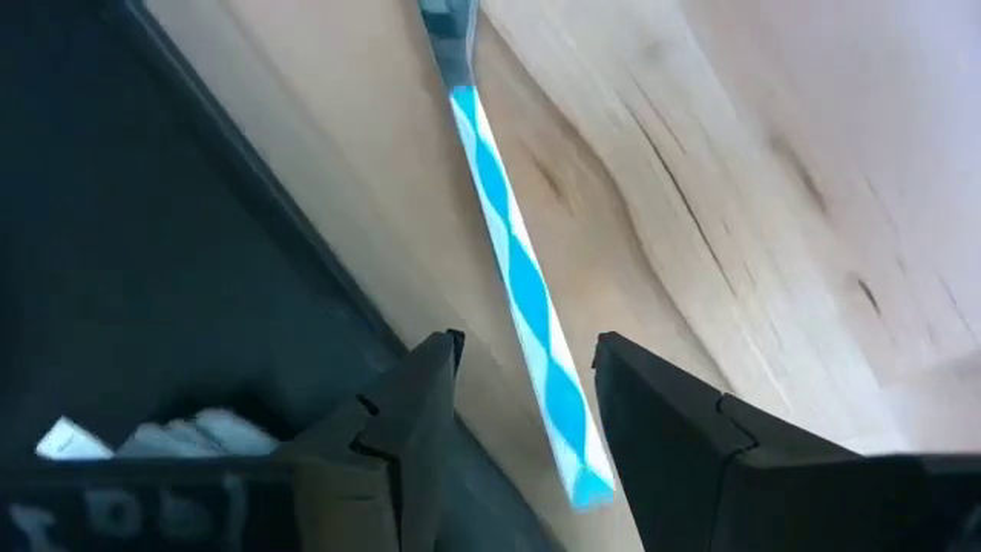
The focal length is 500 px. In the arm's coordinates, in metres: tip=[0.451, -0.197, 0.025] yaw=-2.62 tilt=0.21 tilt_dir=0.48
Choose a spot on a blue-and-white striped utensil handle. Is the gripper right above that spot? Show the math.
Blue-and-white striped utensil handle: at (521, 292)
Where the gripper would land: (546, 317)
Error right in the picture ~ -0.007 m
Error up in the picture ~ 0.006 m
Picture right, in the arm's axes = (cos(yaw), sin(yaw)) = (cos(-2.62), sin(-2.62)) = (-0.867, -0.498)
Picture up, in the arm's axes = (-sin(yaw), cos(yaw)) = (0.498, -0.867)
Move = error right * picture right + error up * picture up = -0.007 * (-0.867, -0.498) + 0.006 * (0.498, -0.867) = (0.009, -0.002) m
Target = tip + move = (0.451, -0.197) + (0.009, -0.002) = (0.460, -0.199) m
Distance to move = sqrt(0.009**2 + (-0.002)**2) = 0.009 m
Lined up (within 0.02 m)? 0.009 < 0.02, so yes
